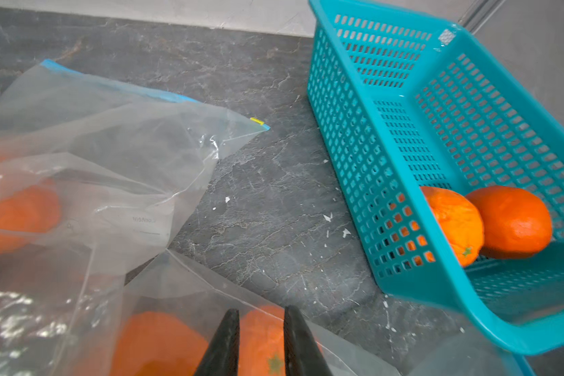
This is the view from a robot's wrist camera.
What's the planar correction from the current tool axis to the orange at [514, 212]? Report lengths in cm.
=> In gripper coordinates, pointing the fingers straight at the orange at [514, 212] calls for a shift of 24.5 centimetres right and 2.7 centimetres down.
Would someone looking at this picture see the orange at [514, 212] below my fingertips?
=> No.
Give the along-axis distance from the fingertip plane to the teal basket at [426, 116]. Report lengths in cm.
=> 31.8 centimetres or so.
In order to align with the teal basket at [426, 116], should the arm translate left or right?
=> I'm going with right.
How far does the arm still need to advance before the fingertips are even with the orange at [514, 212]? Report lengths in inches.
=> About 5.0 inches, forward only.
